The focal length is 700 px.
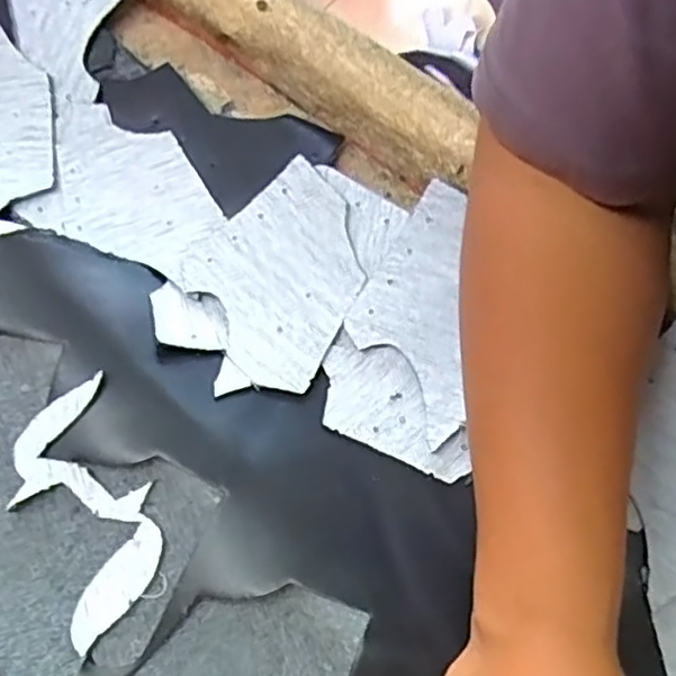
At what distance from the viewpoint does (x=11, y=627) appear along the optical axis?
0.34 meters

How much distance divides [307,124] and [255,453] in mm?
207

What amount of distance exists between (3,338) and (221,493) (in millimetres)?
157

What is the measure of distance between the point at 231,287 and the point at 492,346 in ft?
0.59

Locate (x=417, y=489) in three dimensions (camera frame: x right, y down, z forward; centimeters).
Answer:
(4.2, 8.1, 36.2)

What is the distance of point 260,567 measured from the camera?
33.5 centimetres

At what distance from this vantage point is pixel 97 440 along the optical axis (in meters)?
0.37

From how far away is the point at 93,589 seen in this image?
343mm

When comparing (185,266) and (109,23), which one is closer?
(185,266)

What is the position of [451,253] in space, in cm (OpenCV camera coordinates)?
(6.3, -4.5, 39.6)

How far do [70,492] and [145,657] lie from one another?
3.71 inches

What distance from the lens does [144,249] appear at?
440 mm

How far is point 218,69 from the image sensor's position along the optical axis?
0.48 m

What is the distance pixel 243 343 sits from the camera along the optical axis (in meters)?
0.41

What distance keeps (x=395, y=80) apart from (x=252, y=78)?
0.10 metres

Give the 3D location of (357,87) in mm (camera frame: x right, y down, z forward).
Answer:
(11, -140, 424)

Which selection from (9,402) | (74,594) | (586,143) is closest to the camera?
(586,143)

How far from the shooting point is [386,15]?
177.9 cm

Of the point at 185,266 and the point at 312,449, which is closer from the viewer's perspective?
the point at 312,449

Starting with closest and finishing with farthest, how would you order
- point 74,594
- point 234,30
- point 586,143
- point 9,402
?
point 586,143 → point 74,594 → point 9,402 → point 234,30

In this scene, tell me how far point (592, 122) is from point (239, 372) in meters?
0.22

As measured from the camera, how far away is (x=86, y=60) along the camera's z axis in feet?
1.59

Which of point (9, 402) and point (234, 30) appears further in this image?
point (234, 30)
